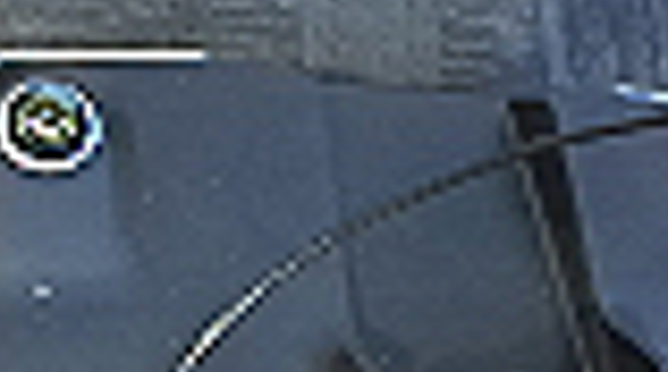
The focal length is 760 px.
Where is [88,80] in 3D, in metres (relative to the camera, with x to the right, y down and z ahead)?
(-0.144, -0.061, 0.468)

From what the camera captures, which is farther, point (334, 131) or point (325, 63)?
point (325, 63)

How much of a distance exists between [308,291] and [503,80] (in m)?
0.54

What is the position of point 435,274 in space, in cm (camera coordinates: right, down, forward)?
(7.2, 6.2, 52.7)

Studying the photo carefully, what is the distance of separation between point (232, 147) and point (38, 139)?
11.1 cm

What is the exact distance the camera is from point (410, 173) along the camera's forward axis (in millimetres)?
566

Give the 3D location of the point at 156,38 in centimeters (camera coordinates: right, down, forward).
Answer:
(-17.2, -14.2, 77.5)

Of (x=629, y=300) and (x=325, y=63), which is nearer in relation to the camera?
(x=629, y=300)

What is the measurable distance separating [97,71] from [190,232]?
4.42 inches

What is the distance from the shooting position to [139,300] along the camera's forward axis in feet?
1.39

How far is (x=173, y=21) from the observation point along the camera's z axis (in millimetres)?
788

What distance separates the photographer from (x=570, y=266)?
1.811ft

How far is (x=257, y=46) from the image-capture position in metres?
0.81

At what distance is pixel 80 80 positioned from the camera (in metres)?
0.47

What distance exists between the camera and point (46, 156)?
0.43 meters

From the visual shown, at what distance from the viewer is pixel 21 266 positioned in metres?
0.41

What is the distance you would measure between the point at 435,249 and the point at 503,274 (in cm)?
5.6

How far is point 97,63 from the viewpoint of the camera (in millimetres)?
475

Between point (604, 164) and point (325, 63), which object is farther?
point (325, 63)

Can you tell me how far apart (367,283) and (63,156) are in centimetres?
20.2

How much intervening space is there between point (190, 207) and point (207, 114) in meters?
0.07
